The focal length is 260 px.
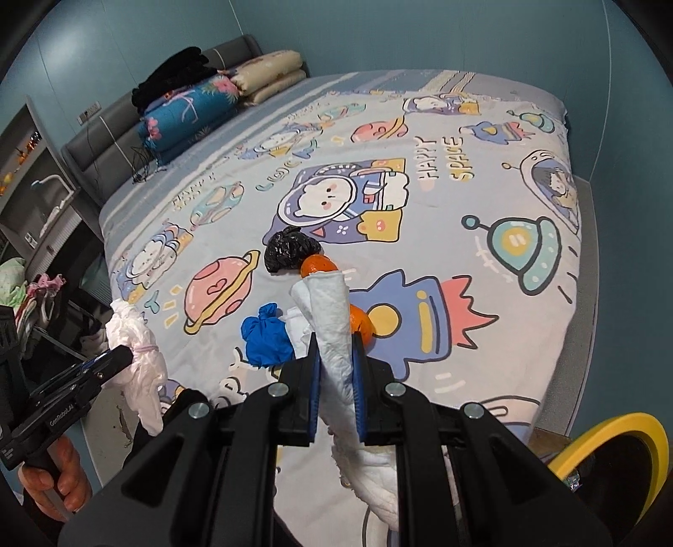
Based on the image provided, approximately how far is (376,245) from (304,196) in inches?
8.61

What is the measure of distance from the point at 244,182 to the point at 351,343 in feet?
2.160

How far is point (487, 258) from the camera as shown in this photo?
31.1 cm

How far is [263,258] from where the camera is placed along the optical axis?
40.6cm

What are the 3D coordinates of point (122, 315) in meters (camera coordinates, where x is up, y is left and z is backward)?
(-0.039, 0.199, -0.177)

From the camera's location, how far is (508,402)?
0.201m

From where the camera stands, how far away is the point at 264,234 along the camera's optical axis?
18.74 inches

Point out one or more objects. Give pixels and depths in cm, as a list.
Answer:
- black bag (290, 252): 36.7 cm
- knotted blue glove (266, 336): 29.6 cm
- white paper towel (330, 311): 10.6 cm

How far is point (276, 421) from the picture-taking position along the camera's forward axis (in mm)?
68

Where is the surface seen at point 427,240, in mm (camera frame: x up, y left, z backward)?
(49, -133, -360)

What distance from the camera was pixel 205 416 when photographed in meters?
0.062

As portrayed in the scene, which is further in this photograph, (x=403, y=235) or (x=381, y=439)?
(x=403, y=235)

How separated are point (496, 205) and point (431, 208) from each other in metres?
0.115

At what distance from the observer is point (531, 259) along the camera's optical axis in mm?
288

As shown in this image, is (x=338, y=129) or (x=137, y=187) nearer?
(x=338, y=129)

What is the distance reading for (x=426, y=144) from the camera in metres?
0.518

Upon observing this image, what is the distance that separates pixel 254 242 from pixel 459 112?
67.7 centimetres

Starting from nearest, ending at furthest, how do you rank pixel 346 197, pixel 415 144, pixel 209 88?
pixel 346 197, pixel 415 144, pixel 209 88
